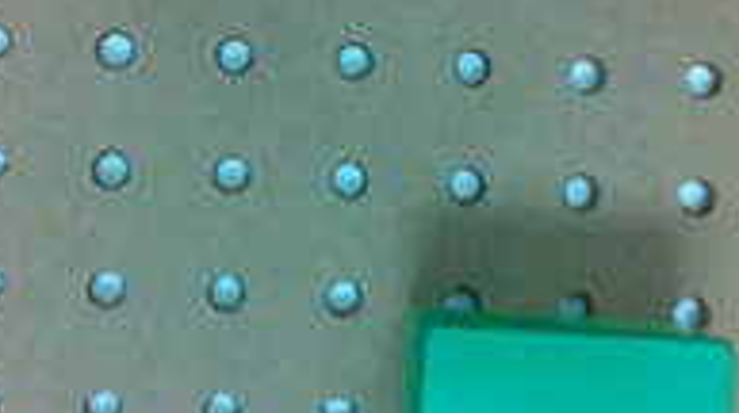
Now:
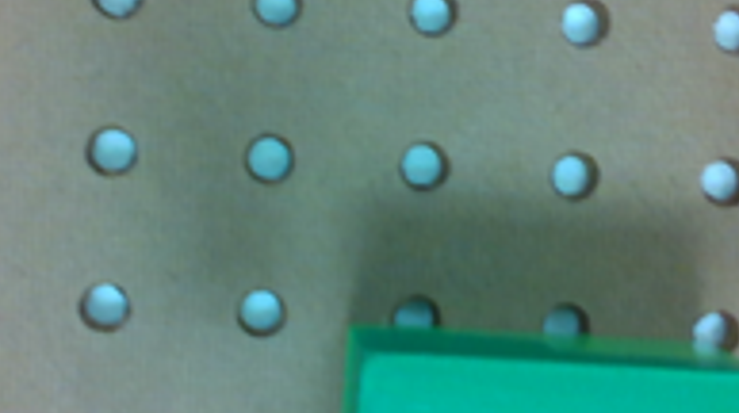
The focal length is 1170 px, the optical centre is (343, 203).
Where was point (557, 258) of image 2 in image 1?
[568, 256]
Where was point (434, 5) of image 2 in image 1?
[473, 62]
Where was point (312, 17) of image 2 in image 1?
[380, 72]
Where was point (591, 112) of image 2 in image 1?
[594, 144]
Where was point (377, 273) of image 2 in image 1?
[430, 268]
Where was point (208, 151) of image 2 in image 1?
[302, 175]
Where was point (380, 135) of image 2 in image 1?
[433, 162]
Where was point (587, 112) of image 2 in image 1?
[591, 144]
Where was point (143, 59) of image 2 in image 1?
[253, 105]
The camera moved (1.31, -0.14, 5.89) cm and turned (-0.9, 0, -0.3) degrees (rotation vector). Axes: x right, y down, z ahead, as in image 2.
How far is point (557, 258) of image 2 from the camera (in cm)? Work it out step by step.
Same point in image 1: (568, 256)
Lens distortion: small
With the camera's turn undone = (568, 256) rotated by (0.9, 0, 0.3) degrees = (568, 239)
Parallax in y = 239 - 258 = -19 px
Pixels from centre = 239 - 203 = 36 px
Depth = (focal length · move down - pixels from centre · move ahead) / parallax = (1170 · (-0.14) - 36 · 5.89) / (-19) = (-163.8 - 212.04) / (-19) = -375.84 / (-19) = 19.8 cm
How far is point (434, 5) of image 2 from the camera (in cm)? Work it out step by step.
Same point in image 1: (473, 62)
Lens distortion: small
With the camera's turn undone = (473, 62) rotated by (0.9, 0, 0.3) degrees = (474, 44)
Parallax in x = 474 - 434 = 40 px
Pixels from centre = 474 - 343 = 131 px
Depth = (focal length · move right - pixels from centre · move ahead) / parallax = (1170 · 1.31 - 131 · 5.89) / 40 = (1532.7 - 771.59) / 40 = 761.11 / 40 = 19.0 cm
